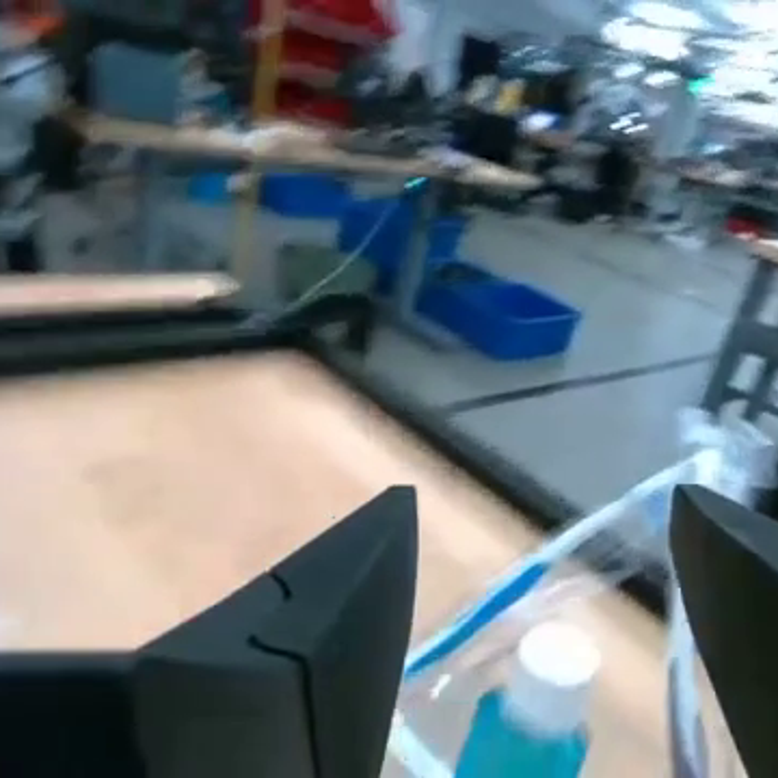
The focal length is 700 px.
Q1. 9 millimeters of clearance, enough for the white cap? Yes or no?
A1. No.

Q2. The small mouthwash bottle at (x=528, y=733) — depth?
A2. 197 millimeters.

Q3. Compute the depth of the white cap in camera coordinates.
A3. 204 millimeters.

Q4. Give me the longest visible dimension of the white cap.
A4. 32 millimeters.

